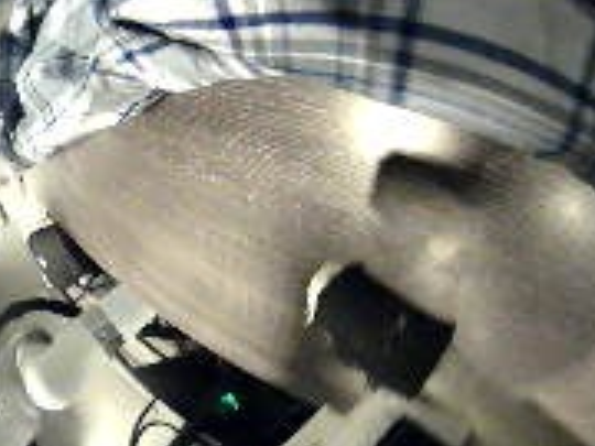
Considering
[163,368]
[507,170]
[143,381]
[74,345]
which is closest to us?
[507,170]

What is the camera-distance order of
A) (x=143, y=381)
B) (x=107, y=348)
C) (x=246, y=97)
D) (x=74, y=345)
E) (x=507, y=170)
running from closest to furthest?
(x=507, y=170) < (x=246, y=97) < (x=74, y=345) < (x=107, y=348) < (x=143, y=381)

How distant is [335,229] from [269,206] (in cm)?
3.4

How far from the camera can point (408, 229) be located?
0.09 m

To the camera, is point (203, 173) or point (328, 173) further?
point (203, 173)

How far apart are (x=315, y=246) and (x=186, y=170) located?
83mm

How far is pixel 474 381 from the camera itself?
0.381 feet

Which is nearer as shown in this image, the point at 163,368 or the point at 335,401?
the point at 335,401

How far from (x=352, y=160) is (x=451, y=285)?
0.07 m

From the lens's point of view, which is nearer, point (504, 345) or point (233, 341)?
point (504, 345)

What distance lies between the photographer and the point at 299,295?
142 millimetres

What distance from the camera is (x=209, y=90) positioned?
0.10m

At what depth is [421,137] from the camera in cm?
7.6

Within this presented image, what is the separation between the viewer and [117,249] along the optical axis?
0.812ft

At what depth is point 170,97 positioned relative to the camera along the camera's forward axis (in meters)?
0.11

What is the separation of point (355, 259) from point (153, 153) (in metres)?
0.13

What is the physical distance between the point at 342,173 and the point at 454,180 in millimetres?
41

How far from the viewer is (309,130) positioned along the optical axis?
9.2 cm

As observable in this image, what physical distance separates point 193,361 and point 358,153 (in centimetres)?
63.0

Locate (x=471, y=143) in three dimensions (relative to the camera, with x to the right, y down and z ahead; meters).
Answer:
(0.057, -0.026, 0.070)

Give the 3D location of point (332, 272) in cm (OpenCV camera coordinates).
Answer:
(1.6, 2.3, 11.2)

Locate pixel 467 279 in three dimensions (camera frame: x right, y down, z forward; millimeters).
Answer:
(72, 23, 92)

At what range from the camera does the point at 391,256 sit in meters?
0.10
